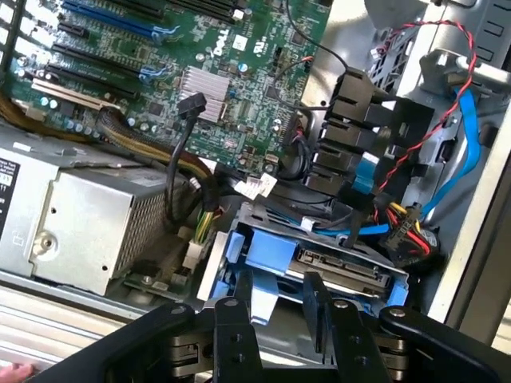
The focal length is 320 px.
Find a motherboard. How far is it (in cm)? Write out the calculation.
Pixel: (136, 56)
Edges: (18, 31), (301, 94)
Size in the image = sqrt((301 - 18)^2 + (94 - 31)^2) = 290 px
True size: about 28.8 cm
Distance from the camera = focal length * true size / size in the image = 320 * 28.8 / 290 = 31.8 cm
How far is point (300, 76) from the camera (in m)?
0.317
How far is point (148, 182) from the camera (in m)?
0.235
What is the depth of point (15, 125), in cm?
25.8
